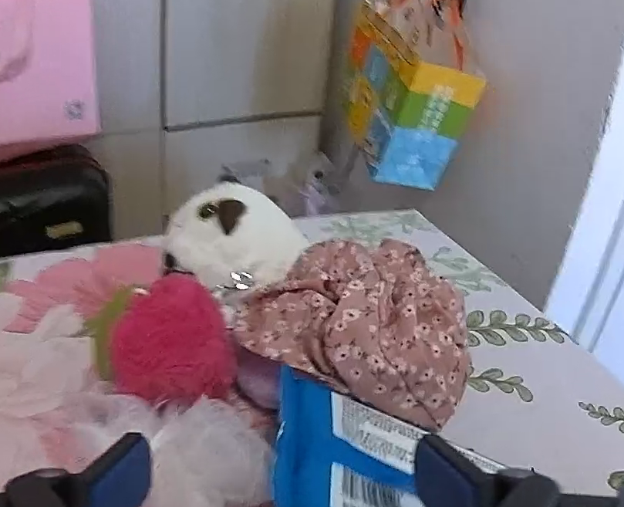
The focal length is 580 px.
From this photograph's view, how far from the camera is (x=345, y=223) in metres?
0.451

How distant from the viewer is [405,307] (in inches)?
8.96

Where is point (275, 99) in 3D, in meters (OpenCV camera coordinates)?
(-0.069, -0.307, 1.116)

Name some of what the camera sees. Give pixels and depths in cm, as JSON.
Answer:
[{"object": "red pompom", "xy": [175, 339], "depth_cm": 22.2}, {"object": "pale fluffy puff", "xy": [202, 482], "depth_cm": 18.3}]

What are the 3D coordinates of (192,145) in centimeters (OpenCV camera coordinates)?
(-22.4, -20.8, 106.9)

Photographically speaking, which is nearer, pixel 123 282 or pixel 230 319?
pixel 230 319

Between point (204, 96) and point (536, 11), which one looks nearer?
point (536, 11)

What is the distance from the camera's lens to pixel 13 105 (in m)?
0.717

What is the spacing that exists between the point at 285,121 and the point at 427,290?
37.62 inches

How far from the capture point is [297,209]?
118.3 cm

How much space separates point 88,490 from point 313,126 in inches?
44.79

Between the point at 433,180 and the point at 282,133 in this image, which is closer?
the point at 433,180

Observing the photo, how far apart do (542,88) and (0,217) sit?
28.98 inches

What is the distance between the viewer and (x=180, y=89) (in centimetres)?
100.0

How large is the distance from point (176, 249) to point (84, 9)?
25.28 inches

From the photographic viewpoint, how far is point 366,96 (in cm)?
87.1

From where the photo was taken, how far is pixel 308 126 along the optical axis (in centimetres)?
119.2

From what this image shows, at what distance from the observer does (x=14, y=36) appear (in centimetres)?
70.7
